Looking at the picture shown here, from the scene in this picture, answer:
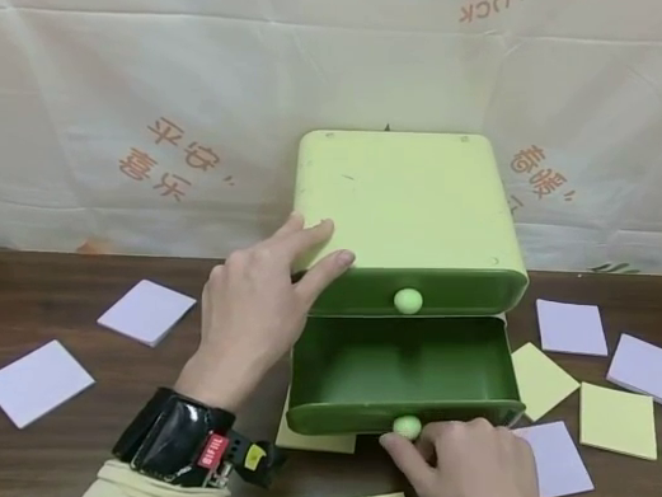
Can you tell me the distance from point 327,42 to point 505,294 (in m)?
0.288

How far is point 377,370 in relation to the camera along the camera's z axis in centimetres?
57.1

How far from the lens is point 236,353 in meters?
0.401

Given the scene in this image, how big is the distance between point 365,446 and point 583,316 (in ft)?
1.025

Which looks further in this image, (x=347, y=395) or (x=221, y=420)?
(x=347, y=395)

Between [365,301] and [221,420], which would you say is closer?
[221,420]

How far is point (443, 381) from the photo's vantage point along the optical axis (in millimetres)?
555

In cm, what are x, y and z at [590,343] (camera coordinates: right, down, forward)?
(29.8, 12.2, 66.8)

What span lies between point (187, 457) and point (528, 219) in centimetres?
49.2

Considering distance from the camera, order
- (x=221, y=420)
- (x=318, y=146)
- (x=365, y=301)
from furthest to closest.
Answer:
(x=318, y=146), (x=365, y=301), (x=221, y=420)

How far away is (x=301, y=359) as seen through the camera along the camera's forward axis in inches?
22.85

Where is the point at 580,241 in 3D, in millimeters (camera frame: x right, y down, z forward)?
(308, -10, 717)

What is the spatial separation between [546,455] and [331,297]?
286 mm

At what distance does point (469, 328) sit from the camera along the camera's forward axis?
0.597 metres

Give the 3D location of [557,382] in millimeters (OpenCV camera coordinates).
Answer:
(245, 162, 635)

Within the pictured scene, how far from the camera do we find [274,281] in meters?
0.431

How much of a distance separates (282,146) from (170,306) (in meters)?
0.241

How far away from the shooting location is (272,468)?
16.60 inches

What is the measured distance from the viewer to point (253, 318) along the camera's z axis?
41.5cm

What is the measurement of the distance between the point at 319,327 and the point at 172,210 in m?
0.241

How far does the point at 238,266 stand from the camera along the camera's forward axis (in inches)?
17.32

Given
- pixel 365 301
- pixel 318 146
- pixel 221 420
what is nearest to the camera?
pixel 221 420
